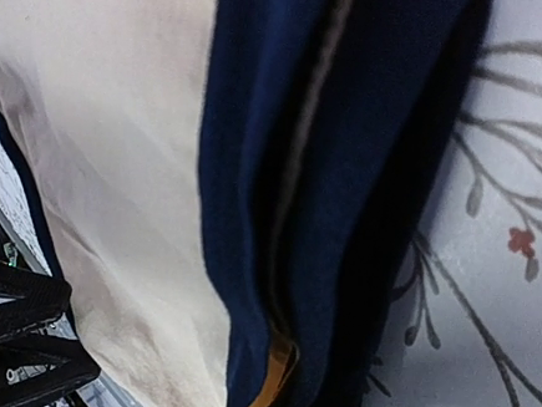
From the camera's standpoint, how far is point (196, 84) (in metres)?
0.068

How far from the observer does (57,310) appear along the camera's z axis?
12.9 cm

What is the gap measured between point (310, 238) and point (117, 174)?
0.201 feet

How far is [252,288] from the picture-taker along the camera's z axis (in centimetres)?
7.0

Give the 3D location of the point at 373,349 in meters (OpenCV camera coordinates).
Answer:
(0.017, 0.024, 0.067)

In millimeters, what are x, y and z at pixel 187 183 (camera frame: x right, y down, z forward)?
(-16, -4, 83)

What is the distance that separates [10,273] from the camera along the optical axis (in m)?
0.141

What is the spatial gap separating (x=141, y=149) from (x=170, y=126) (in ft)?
0.049

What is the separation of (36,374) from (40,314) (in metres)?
0.057

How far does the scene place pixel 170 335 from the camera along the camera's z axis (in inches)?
4.81

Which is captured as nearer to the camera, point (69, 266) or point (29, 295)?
point (29, 295)

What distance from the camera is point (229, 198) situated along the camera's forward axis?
64 mm

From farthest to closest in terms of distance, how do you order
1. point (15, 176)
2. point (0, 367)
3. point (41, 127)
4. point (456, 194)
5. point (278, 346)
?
point (15, 176) → point (0, 367) → point (41, 127) → point (278, 346) → point (456, 194)

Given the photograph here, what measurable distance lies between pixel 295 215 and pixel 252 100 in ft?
0.059

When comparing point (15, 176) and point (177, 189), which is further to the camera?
point (15, 176)

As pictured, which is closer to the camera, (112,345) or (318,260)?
(318,260)

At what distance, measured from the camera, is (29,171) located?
0.508 feet

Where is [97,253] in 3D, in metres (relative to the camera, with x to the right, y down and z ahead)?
(-0.059, 0.017, 0.136)

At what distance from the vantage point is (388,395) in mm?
75

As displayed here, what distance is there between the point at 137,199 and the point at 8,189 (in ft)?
0.854

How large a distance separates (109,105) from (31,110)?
0.208 ft

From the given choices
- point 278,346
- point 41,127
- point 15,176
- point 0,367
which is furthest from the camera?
point 15,176

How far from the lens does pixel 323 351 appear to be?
70 mm
